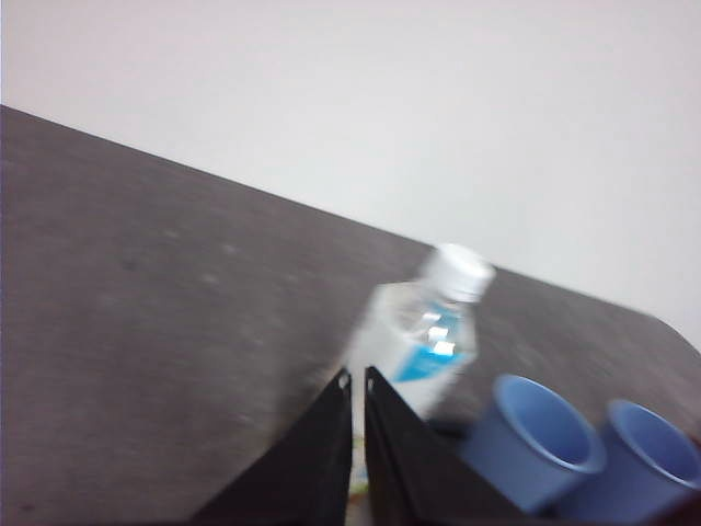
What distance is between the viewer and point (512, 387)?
0.386m

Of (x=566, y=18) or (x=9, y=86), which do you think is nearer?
(x=9, y=86)

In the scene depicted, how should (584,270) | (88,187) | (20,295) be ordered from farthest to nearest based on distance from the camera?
1. (584,270)
2. (88,187)
3. (20,295)

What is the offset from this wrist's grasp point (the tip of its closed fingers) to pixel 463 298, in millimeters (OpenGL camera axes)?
(53, 12, -133)

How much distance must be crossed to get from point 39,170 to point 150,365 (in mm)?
308

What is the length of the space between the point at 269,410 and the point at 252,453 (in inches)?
1.82

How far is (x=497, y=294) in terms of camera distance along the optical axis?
82.4 cm

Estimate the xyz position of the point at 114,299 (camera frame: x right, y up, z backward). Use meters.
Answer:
(-0.213, -0.031, -0.436)

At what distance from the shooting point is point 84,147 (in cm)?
64.0

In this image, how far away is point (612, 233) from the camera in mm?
954

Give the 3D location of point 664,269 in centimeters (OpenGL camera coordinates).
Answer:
(63.1, -1.1, -103.4)

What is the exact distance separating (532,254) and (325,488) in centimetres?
93.2

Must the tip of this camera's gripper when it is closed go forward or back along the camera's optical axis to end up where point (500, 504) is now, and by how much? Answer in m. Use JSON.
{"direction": "back", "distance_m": 0.054}

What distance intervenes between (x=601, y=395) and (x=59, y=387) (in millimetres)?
641

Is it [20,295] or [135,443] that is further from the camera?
[20,295]

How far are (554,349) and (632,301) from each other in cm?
44.3

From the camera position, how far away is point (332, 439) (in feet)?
0.286

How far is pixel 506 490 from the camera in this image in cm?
35.0

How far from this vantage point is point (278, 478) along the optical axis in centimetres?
7.6

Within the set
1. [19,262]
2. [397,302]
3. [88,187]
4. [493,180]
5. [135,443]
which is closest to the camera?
[397,302]

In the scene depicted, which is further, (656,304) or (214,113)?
(656,304)

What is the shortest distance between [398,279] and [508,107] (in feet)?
1.056

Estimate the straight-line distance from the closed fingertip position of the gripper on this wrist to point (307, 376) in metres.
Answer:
0.349

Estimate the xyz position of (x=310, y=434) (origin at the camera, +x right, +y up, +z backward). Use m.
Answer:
(-0.009, -0.031, -0.089)

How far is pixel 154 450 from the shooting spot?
1.100ft

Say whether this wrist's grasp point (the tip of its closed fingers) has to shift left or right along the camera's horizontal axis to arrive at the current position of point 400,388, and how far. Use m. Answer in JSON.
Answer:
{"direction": "right", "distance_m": 0.021}

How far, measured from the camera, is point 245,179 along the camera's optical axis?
2.467 feet
